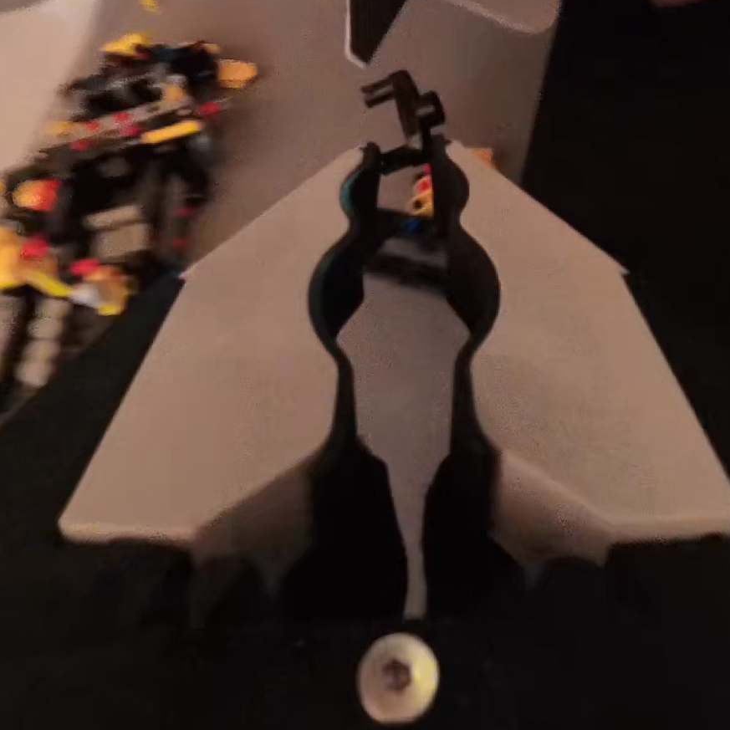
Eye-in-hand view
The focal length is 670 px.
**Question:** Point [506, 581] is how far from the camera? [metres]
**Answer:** 0.184 metres.

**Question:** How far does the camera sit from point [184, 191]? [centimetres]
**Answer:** 29.5 centimetres.

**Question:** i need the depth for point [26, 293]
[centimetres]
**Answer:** 25.7 centimetres.

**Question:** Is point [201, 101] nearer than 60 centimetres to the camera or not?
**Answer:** Yes.

